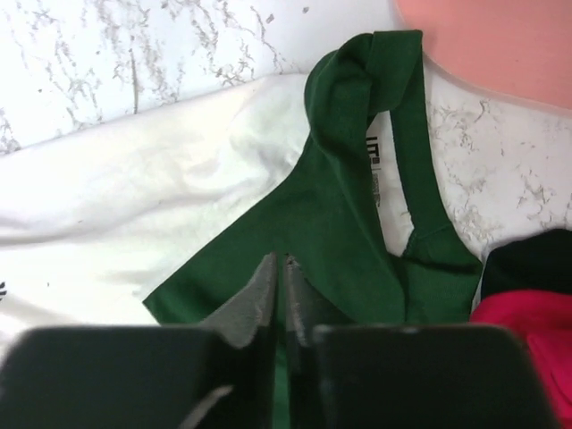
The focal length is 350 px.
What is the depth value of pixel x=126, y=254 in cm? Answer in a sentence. The depth is 31.0 cm.
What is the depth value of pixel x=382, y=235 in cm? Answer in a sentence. The depth is 24.0 cm.
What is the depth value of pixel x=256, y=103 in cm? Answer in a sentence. The depth is 26.3 cm.
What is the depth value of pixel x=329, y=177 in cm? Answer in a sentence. The depth is 25.5 cm.
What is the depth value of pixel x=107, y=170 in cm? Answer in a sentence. The depth is 30.9 cm.
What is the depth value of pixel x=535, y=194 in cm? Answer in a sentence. The depth is 22.6 cm.
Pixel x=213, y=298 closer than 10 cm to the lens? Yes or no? No
